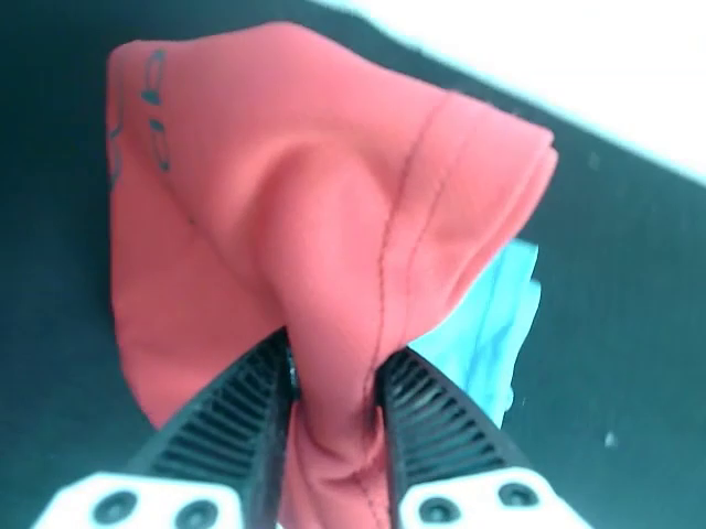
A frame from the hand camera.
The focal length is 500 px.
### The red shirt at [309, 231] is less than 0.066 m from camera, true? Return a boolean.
false

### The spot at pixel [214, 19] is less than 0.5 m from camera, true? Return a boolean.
true

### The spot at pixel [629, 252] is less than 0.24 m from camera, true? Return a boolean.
false

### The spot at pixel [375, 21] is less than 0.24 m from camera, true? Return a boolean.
false

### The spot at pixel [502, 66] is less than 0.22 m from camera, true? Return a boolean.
false

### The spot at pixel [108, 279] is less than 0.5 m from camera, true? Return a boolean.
true

